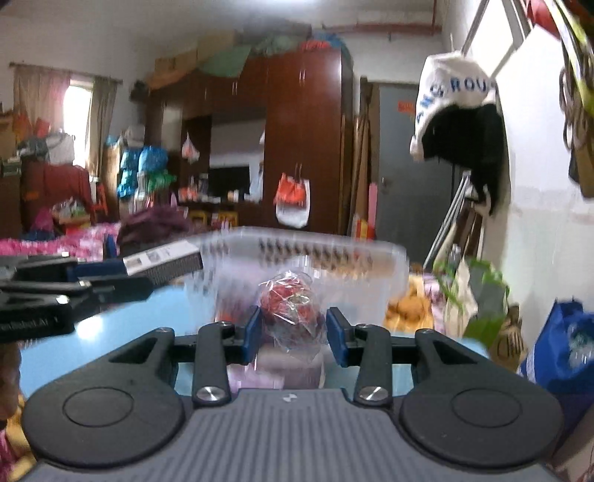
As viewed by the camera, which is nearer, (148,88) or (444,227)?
(444,227)

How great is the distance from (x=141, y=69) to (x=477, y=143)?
445.7 centimetres

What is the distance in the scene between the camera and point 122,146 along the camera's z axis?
2.967 meters

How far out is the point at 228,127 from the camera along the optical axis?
3241 millimetres

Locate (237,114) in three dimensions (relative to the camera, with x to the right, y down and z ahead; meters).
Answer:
(-0.635, -1.496, 2.809)

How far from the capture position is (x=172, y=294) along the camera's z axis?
1.662 feet

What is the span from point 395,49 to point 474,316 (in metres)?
3.064

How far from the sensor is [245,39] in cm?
248.7

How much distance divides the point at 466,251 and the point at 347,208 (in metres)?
1.410

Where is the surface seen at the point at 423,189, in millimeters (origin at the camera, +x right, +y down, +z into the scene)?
(1260, -568, 2458)

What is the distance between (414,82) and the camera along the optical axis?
239.0 cm

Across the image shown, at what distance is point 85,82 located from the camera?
2.443m

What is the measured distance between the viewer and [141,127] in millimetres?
3197

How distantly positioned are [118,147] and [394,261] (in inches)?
148.48

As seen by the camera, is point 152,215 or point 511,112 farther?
point 152,215

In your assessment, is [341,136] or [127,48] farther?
[127,48]

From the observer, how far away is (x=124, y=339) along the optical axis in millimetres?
330

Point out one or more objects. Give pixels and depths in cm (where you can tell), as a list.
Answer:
- box [163, 260]
- brown wardrobe [301, 141]: 248.2 cm
- light blue tabletop [111, 334]: 33.5 cm
